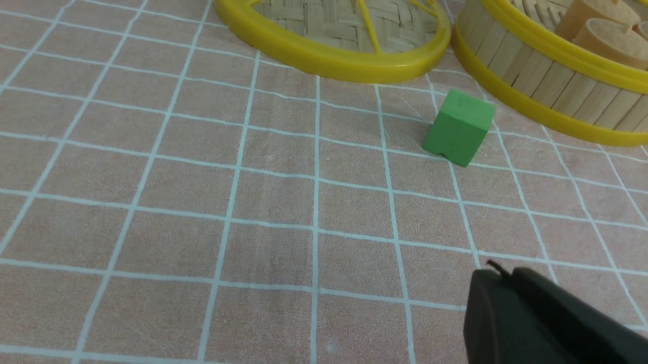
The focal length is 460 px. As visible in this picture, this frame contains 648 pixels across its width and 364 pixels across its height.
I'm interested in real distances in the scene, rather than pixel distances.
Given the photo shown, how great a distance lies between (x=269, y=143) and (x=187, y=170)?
5.7cm

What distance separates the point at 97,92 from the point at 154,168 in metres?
0.076

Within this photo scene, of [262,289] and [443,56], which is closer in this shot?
[262,289]

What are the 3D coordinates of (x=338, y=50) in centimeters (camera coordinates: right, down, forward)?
(0.9, -10.8, 36.0)

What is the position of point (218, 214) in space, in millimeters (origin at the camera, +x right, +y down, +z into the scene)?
(-58, 14, 247)

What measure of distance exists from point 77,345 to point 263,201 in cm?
11.4

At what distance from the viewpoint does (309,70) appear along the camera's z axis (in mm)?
361

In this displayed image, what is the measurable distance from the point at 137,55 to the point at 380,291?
237mm

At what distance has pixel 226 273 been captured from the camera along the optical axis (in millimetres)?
223

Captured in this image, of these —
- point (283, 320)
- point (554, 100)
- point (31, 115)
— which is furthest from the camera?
point (554, 100)

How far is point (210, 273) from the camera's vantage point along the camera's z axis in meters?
0.221

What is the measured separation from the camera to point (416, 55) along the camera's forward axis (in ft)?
1.268

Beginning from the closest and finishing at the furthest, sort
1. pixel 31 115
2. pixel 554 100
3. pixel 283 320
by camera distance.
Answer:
pixel 283 320, pixel 31 115, pixel 554 100

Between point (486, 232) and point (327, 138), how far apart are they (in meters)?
0.120

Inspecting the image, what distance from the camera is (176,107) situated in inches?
11.72

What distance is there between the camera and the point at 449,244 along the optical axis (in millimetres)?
271

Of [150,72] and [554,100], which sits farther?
[554,100]

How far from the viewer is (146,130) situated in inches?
10.92

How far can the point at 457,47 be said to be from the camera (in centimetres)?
44.1

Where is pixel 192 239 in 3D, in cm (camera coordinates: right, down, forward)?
(-6.8, 2.6, 23.2)

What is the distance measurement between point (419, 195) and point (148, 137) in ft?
0.561

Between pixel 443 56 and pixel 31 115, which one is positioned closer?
pixel 31 115

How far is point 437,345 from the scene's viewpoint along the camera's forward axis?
0.733 feet
